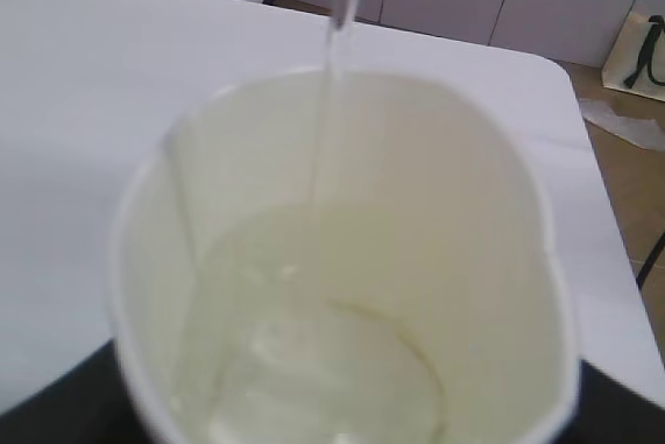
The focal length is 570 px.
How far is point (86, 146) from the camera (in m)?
0.334
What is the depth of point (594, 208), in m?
0.339
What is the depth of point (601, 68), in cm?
209.7
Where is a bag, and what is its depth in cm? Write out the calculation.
Location: (650, 62)
Opposite edges: (645, 95), (664, 20)
Span in pixels = sqrt((664 - 645)^2 + (95 - 20)^2) = 77 px
Physical span ≈ 25.7 cm
Distance = focal length * physical span / span in pixels = 570 * 25.7 / 77 = 190.2 cm
